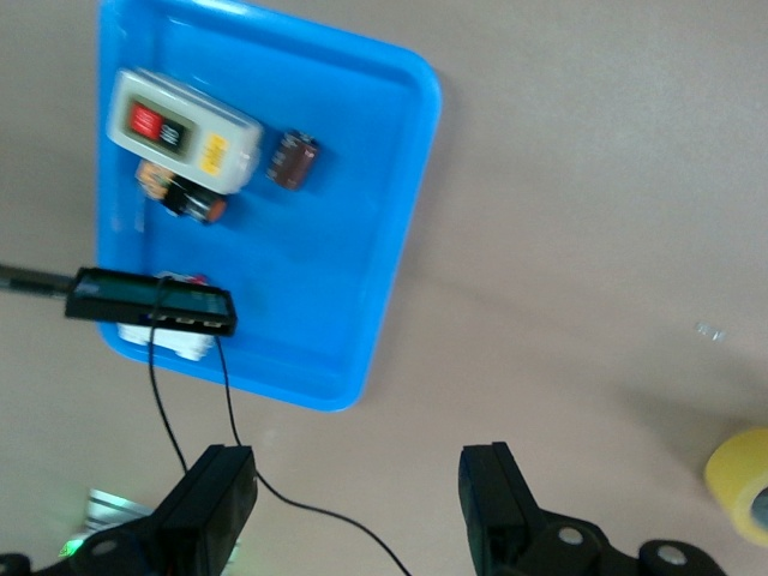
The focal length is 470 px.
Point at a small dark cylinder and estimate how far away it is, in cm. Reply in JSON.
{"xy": [292, 160], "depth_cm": 37.1}
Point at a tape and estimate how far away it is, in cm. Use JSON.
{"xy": [744, 483], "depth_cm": 43.6}
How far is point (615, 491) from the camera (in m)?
0.505
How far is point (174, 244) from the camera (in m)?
0.439
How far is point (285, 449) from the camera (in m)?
0.526
